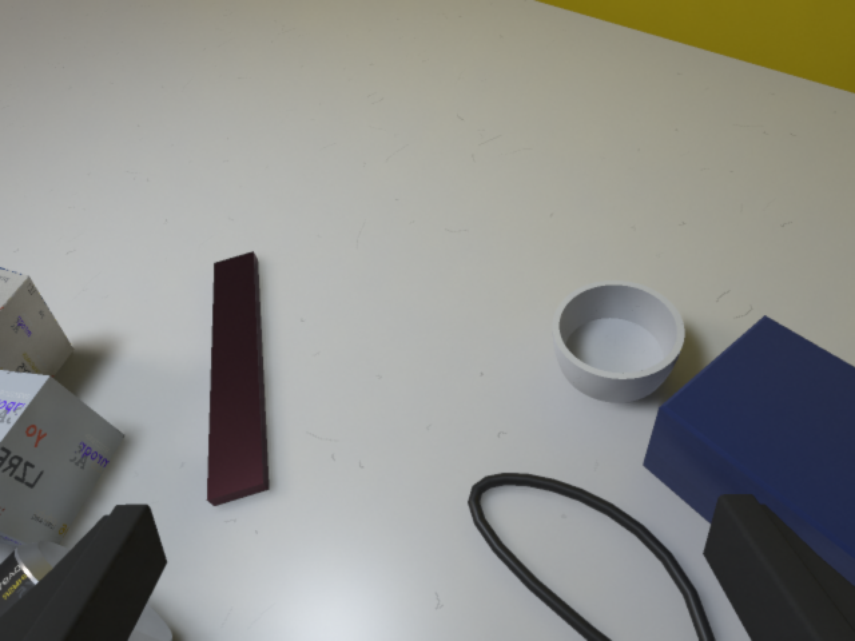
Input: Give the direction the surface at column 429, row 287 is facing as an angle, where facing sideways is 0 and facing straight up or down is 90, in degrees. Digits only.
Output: 90
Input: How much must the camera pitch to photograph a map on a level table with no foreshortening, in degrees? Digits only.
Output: 41
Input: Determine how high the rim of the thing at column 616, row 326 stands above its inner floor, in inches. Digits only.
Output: 0.9
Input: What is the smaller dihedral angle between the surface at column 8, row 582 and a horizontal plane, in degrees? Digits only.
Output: 10
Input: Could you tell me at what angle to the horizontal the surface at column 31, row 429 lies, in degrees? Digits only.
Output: 90
